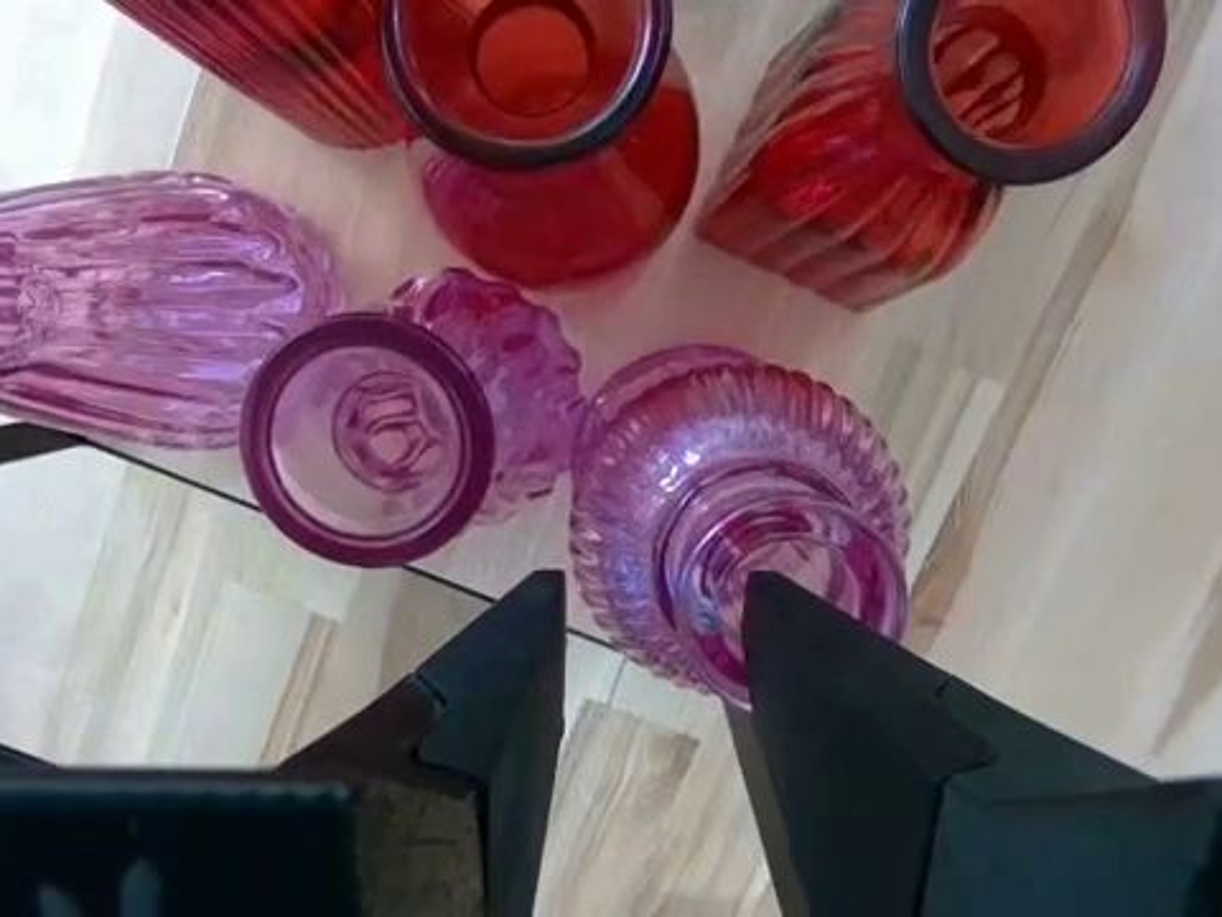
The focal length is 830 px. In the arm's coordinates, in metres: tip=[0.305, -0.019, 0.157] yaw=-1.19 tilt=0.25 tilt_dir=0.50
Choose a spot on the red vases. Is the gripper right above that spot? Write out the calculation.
Red vases: pixel (533, 115)
Going straight down, the gripper lands at: (666, 605)
Offset right in the picture ≈ -0.019 m
Offset up in the picture ≈ 0.070 m
Picture right, in the arm's axes = (cos(yaw), sin(yaw)) = (cos(-1.19), sin(-1.19)) = (0.372, -0.928)
Picture up, in the arm's axes = (-sin(yaw), cos(yaw)) = (0.928, 0.372)
Move = offset right · picture right + offset up · picture up = -0.019 · (0.372, -0.928) + 0.070 · (0.928, 0.372) = (0.058, 0.044) m
Goal = tip + move = (0.305, -0.019) + (0.058, 0.044) = (0.363, 0.025) m
Length of the move = √(0.058² + 0.044²) = 0.073 m
Lined up (within 0.02 m)? 0.073 ≥ 0.02, so no
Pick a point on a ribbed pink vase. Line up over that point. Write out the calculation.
Ribbed pink vase: pixel (739, 510)
Going straight down, the gripper lands at: (666, 605)
Offset right in the picture ≈ 0.010 m
Offset up in the picture ≈ 0.013 m
Picture right, in the arm's axes = (cos(yaw), sin(yaw)) = (cos(-1.19), sin(-1.19)) = (0.372, -0.928)
Picture up, in the arm's axes = (-sin(yaw), cos(yaw)) = (0.928, 0.372)
Move = offset right · picture right + offset up · picture up = 0.010 · (0.372, -0.928) + 0.013 · (0.928, 0.372) = (0.016, -0.004) m
Goal = tip + move = (0.305, -0.019) + (0.016, -0.004) = (0.321, -0.023) m
Length of the move = √(0.016² + (-0.004)²) = 0.016 m
Lined up already (within 0.02 m)? 0.016 < 0.02, so yes
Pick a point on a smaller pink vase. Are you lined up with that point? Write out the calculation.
Smaller pink vase: pixel (383, 436)
Going straight down, the gripper lands at: (666, 605)
Offset right in the picture ≈ -0.040 m
Offset up in the picture ≈ 0.023 m
Picture right, in the arm's axes = (cos(yaw), sin(yaw)) = (cos(-1.19), sin(-1.19)) = (0.372, -0.928)
Picture up, in the arm's axes = (-sin(yaw), cos(yaw)) = (0.928, 0.372)
Move = offset right · picture right + offset up · picture up = -0.040 · (0.372, -0.928) + 0.023 · (0.928, 0.372) = (0.006, 0.046) m
Goal = tip + move = (0.305, -0.019) + (0.006, 0.046) = (0.311, 0.027) m
Length of the move = √(0.006² + 0.046²) = 0.046 m
Lined up (within 0.02 m)? 0.046 ≥ 0.02, so no
